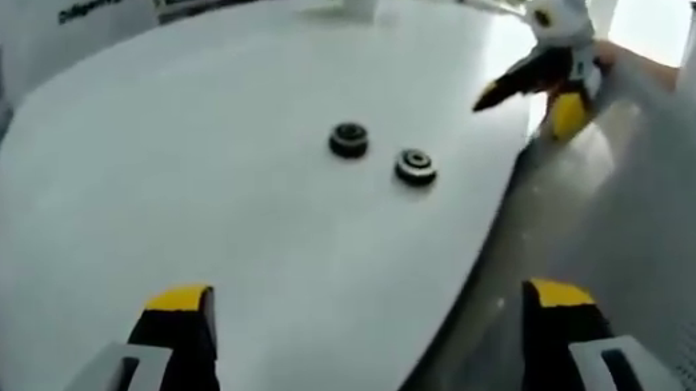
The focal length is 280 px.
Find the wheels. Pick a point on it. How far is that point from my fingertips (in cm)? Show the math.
Where the fingertips would meet: pixel (371, 288), depth ≈ 11.6 cm
Wheels: pixel (348, 139), depth ≈ 29.4 cm
Forward = object depth - fingertip depth = 29.4 - 11.6 = 17.8 cm
Right of the fingertips ≈ -1.9 cm
Down from the fingertips ≈ -7.5 cm
Distance = sqrt(forward^2 + right^2 + down^2) = sqrt(17.8^2 + (-1.9)^2 + (-7.5)^2) = 19.4 cm
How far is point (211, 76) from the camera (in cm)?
43.7
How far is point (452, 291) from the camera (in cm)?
18.9
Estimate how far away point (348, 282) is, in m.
0.19
